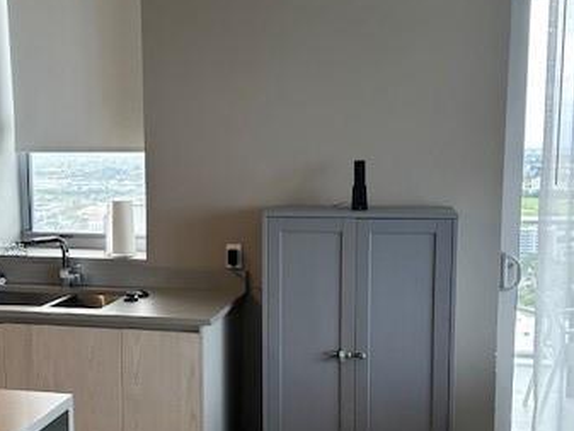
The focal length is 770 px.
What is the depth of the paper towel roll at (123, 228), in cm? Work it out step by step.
Endpoints: (121, 200), (121, 256)
Real size ≈ 28.3 cm
Size in pixels = 256 - 200 = 56 px
Depth = focal length * real size / size in pixels = 770 * 28.3 / 56 = 389.1 cm
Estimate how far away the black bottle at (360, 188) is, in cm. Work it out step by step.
Endpoints: (359, 159), (359, 211)
Real size ≈ 21.9 cm
Size in pixels = 211 - 159 = 52 px
Depth = focal length * real size / size in pixels = 770 * 21.9 / 52 = 324.3 cm
